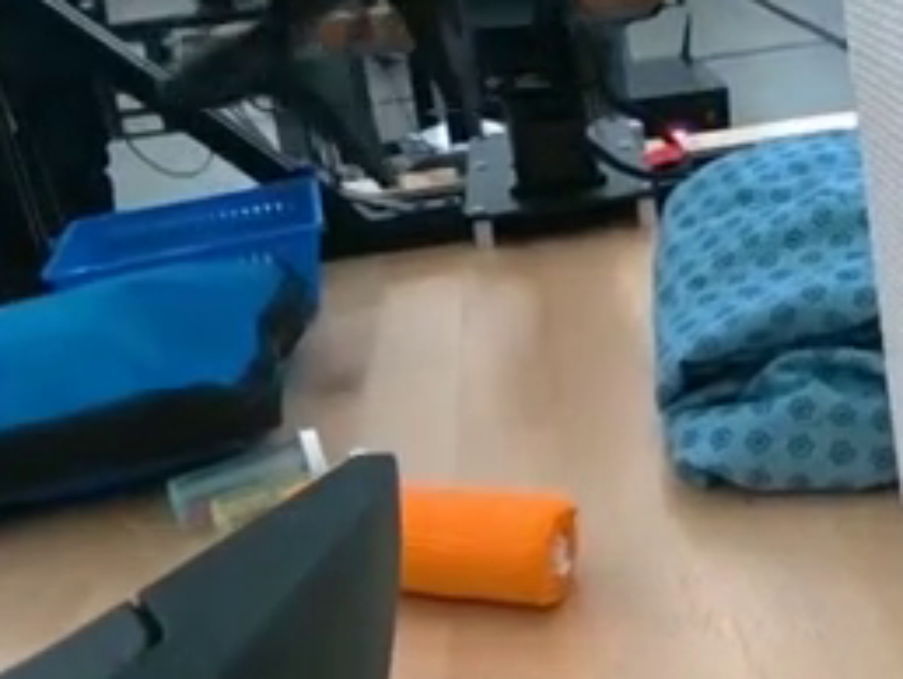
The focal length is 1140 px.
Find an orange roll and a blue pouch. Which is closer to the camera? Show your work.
Orange roll: pixel (491, 540), depth: about 37.6 cm
Blue pouch: pixel (96, 386), depth: about 47.2 cm
Comparison: 37.6 < 47.2
Answer: orange roll
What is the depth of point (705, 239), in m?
0.526
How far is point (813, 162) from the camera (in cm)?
54.7
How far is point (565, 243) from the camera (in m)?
0.717
